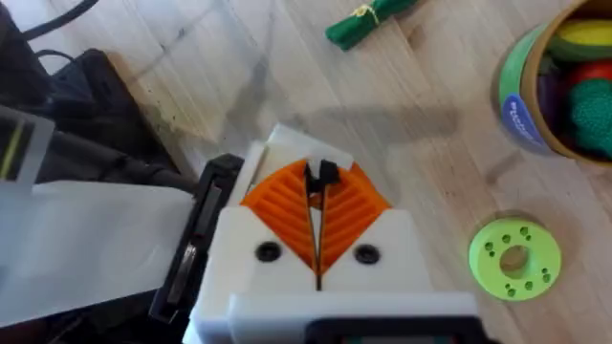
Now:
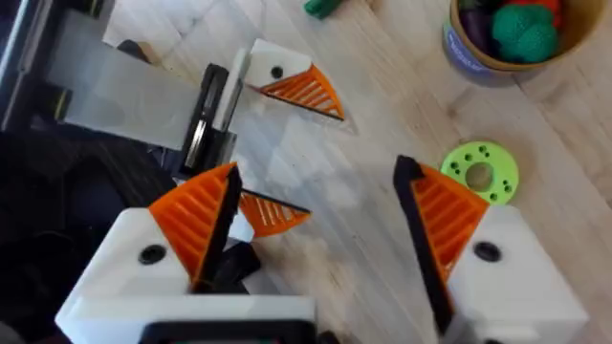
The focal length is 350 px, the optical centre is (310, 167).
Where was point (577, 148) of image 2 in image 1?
out of view
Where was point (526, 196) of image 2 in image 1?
[563, 283]
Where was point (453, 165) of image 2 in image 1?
[488, 245]
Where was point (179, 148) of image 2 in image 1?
[159, 286]
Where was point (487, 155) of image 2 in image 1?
[528, 238]
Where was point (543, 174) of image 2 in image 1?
[586, 260]
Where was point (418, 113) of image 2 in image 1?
[452, 177]
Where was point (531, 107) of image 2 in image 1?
[584, 183]
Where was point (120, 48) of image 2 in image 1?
[82, 60]
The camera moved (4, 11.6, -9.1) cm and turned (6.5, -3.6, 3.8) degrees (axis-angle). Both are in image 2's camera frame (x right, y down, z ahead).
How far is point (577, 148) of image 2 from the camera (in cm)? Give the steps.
In image 1: out of view, so can't triangulate
Depth by eye ≈ 44.2 cm
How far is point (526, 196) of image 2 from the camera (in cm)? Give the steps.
In image 1: (563, 283)
Lens distortion: small
With the camera's turn undone = (563, 283) rotated by (-6.5, 3.6, -3.8) degrees = (620, 317)
Parallax in y = 317 - 196 = 121 px
Pixels from centre = 317 - 167 = 150 px
Depth = (focal length * move down - pixels from centre * move ahead) / parallax = (350 * 11.6 - 150 * (-9.1)) / 121 = (4060 - (-1365)) / 121 = 5425 / 121 = 44.8 cm
